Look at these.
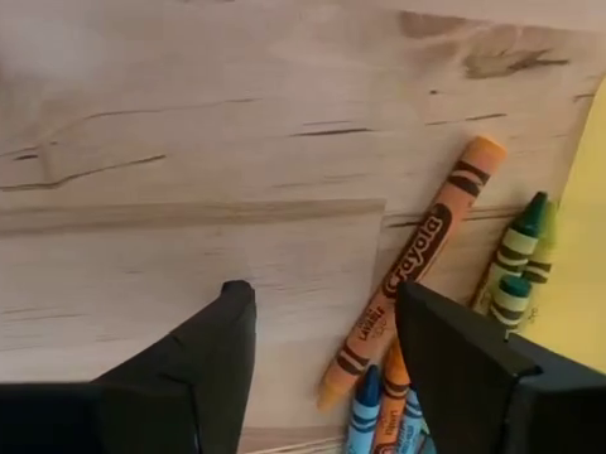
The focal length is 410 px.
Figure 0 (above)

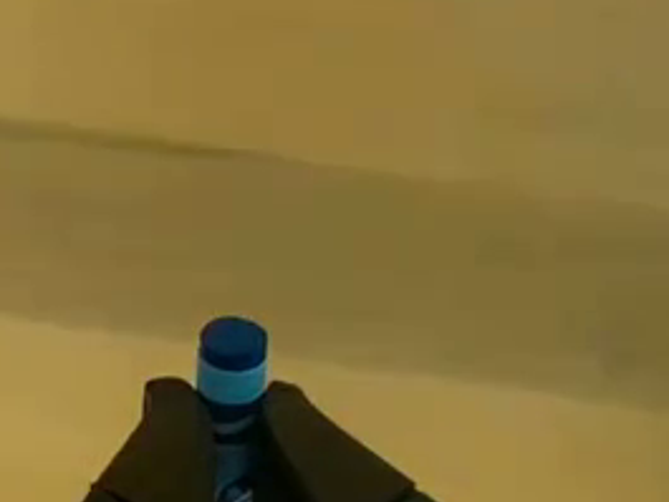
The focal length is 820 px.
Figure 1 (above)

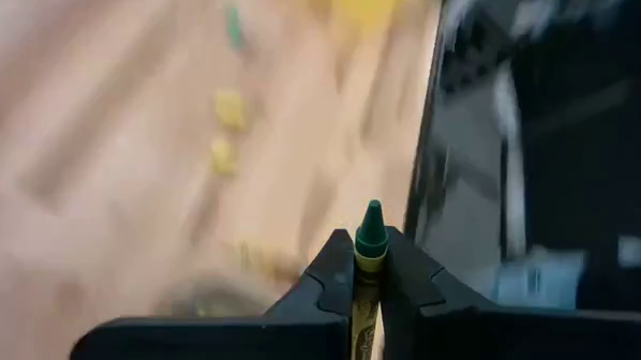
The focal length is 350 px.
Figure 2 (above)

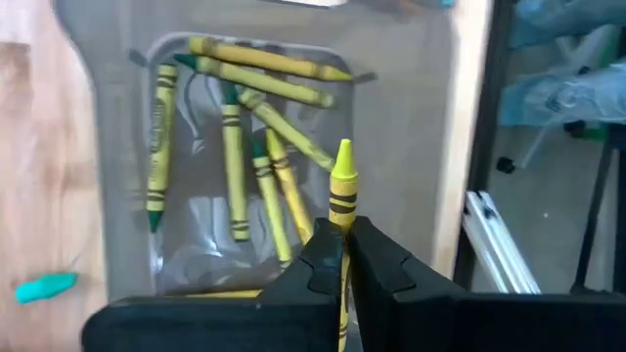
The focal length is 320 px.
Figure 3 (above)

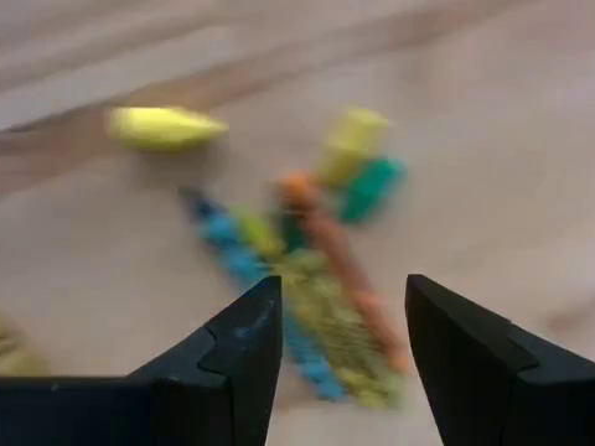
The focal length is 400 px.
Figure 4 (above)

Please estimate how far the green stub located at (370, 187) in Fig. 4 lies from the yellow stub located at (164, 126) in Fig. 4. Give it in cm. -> about 6.4cm
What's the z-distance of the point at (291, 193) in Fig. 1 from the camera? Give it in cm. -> about 17.3cm
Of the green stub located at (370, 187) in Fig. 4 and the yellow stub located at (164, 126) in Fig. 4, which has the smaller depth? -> the yellow stub
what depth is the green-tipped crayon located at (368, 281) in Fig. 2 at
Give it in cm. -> about 8.8cm
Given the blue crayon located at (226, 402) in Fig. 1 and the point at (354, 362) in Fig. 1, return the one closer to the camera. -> the blue crayon located at (226, 402) in Fig. 1
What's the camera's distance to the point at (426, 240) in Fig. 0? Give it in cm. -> about 11.5cm
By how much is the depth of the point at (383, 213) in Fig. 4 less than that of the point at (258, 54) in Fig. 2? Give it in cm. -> 25.0cm
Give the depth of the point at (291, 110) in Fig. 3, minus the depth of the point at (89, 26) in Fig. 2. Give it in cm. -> -10.6cm
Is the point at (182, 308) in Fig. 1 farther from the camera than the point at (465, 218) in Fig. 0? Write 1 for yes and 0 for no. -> 1
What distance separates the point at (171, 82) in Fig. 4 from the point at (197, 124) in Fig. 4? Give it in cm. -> about 1.3cm
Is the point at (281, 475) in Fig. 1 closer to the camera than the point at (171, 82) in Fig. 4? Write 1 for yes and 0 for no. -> 1
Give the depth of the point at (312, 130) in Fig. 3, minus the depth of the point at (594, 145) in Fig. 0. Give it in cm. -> 7.7cm
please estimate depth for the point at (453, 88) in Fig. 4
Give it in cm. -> about 12.9cm
